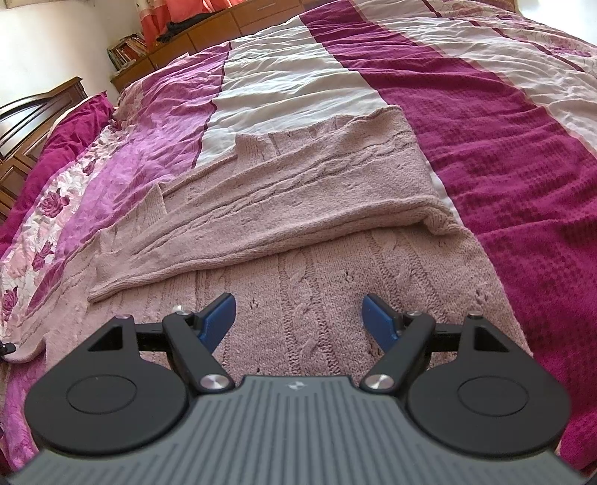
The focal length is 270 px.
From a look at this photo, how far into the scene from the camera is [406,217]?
181 millimetres

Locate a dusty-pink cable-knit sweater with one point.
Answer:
[299,209]

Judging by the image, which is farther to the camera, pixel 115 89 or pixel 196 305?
pixel 115 89

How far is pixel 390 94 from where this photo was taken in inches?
12.90

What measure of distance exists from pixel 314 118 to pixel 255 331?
29.2cm

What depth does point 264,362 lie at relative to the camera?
0.158 meters

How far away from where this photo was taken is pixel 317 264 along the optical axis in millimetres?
194

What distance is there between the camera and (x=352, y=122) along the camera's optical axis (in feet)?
0.891

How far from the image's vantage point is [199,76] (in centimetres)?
74.6

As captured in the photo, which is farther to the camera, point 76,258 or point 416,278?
point 76,258

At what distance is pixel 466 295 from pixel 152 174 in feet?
1.647

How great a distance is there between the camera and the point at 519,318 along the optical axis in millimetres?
119

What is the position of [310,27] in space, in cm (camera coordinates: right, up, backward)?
(4.2, 66.9, -72.7)

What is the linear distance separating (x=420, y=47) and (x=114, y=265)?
2.091 ft

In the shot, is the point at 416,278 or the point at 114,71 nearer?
the point at 416,278

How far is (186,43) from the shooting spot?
172.2 centimetres

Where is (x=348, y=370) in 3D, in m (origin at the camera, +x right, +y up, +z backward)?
(0.027, -0.075, -0.138)

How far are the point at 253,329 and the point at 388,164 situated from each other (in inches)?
6.73
